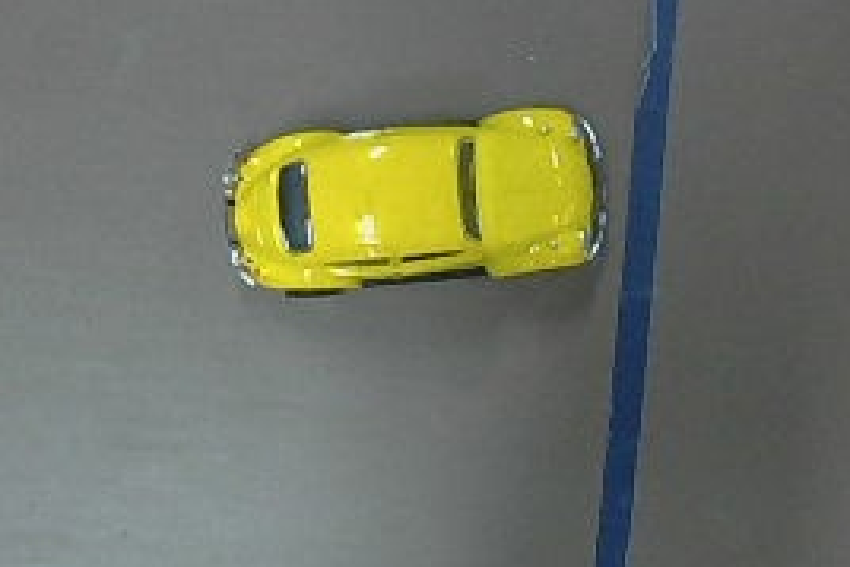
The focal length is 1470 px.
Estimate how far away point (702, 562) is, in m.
0.467
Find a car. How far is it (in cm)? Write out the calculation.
Location: (413, 207)
Endpoints: (231, 223), (600, 184)
Size in pixels = √((600 − 231)² + (223 − 184)²) = 371 px
True size ≈ 10.9 cm
Depth = focal length × true size / size in pixels = 1470 × 10.9 / 371 = 43.2 cm
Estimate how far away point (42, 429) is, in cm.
46.6
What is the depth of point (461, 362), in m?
0.462
